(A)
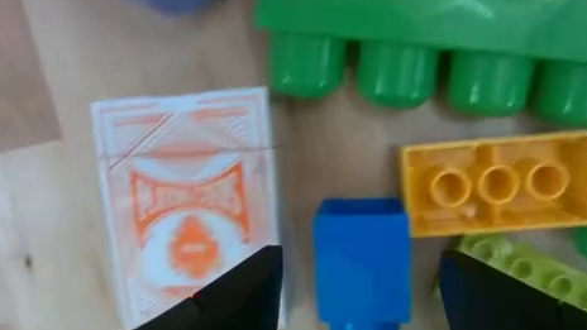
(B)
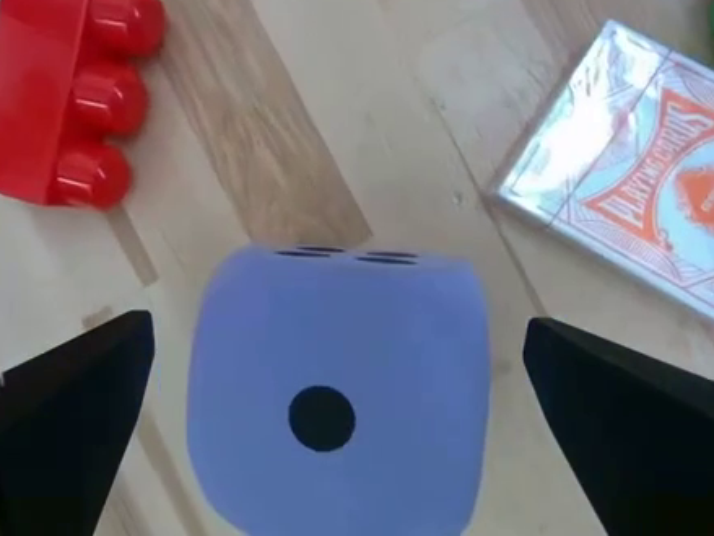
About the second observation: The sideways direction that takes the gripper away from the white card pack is left.
